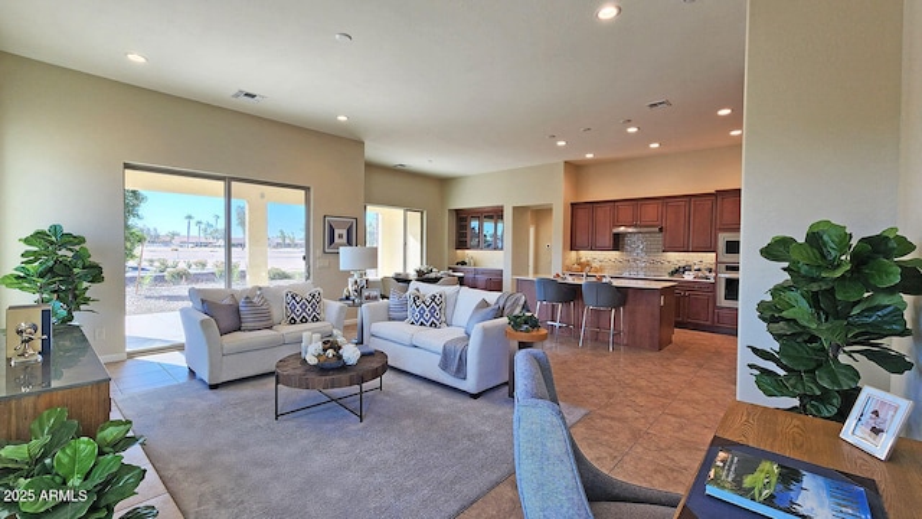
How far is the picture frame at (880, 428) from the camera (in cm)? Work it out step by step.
Endpoints: (891, 393), (862, 451)
Real span ≈ 20.3 cm
Apparent span = √((891 - 862)² + (451 - 393)²) = 65 px
Focal length ≈ 400 px
Depth = focal length × real span / apparent span = 400 × 20.3 / 65 = 124.9 cm
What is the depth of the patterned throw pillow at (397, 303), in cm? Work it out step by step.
Endpoints: (398, 290), (396, 321)
Real span ≈ 36.3 cm
Apparent span = √((398 - 396)² + (321 - 290)²) = 31 px
Depth = focal length × real span / apparent span = 400 × 36.3 / 31 = 468.4 cm
